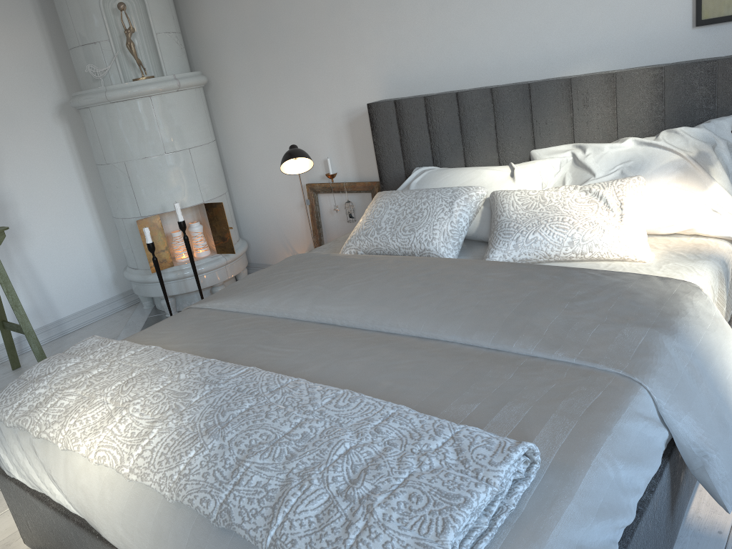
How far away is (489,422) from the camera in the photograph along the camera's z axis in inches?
48.9

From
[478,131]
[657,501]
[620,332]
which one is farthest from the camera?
[478,131]

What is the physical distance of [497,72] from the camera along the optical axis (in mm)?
2775

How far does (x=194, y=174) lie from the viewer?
3.62 m

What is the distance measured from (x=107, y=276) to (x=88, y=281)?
5.0 inches

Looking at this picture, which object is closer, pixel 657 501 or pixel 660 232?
pixel 657 501

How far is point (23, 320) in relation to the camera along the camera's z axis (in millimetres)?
3130

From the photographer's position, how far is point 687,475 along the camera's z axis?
5.20ft

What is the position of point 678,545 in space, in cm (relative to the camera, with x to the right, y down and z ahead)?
(77, 64, 157)

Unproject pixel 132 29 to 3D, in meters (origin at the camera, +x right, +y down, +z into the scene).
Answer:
(-1.23, -1.35, 3.33)

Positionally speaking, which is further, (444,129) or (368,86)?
(368,86)

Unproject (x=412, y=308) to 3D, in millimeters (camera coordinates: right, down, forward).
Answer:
(125, 61, 1720)

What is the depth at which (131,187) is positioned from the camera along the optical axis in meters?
3.54

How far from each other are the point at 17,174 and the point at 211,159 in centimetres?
109

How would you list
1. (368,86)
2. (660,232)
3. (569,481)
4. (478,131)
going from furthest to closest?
(368,86) → (478,131) → (660,232) → (569,481)

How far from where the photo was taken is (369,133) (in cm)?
332

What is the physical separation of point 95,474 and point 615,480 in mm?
1068

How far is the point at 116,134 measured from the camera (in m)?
3.44

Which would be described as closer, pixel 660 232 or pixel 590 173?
pixel 660 232

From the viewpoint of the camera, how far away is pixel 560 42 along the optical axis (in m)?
2.57

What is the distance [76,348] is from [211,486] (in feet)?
3.09

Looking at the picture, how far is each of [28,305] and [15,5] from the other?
1691 mm

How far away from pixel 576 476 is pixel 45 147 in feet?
12.0
